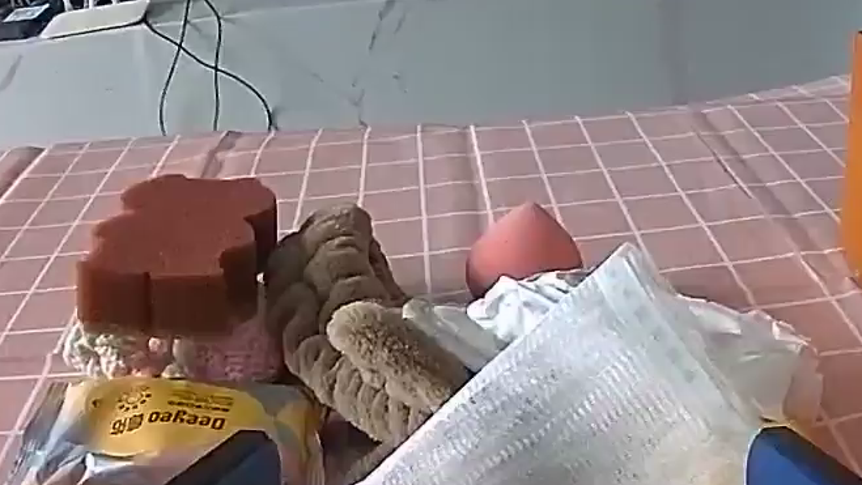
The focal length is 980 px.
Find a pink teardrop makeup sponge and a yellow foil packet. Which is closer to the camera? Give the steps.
Pink teardrop makeup sponge: pixel (525, 241), depth ≈ 43.4 cm
Yellow foil packet: pixel (97, 435), depth ≈ 33.6 cm
Depths: 33.6 < 43.4
Closer: yellow foil packet
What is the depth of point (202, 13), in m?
1.604
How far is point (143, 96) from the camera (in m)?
1.615
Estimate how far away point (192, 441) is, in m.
0.329
